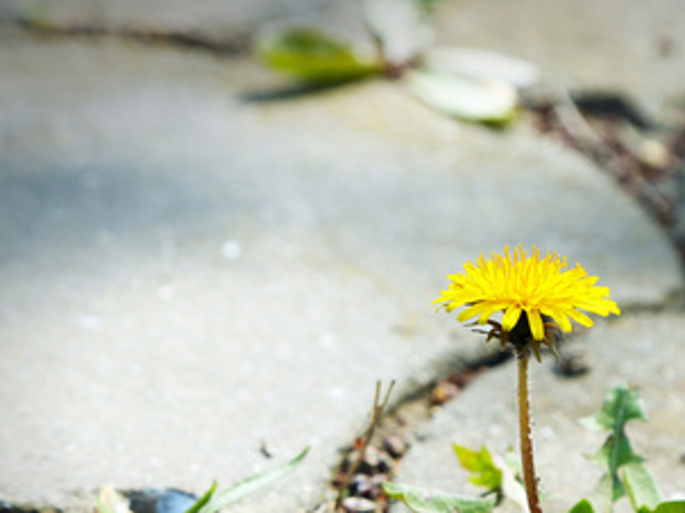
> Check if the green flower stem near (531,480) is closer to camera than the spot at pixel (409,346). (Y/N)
Y.
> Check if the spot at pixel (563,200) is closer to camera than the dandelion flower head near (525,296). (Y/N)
N.
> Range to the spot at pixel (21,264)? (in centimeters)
44.7 cm.
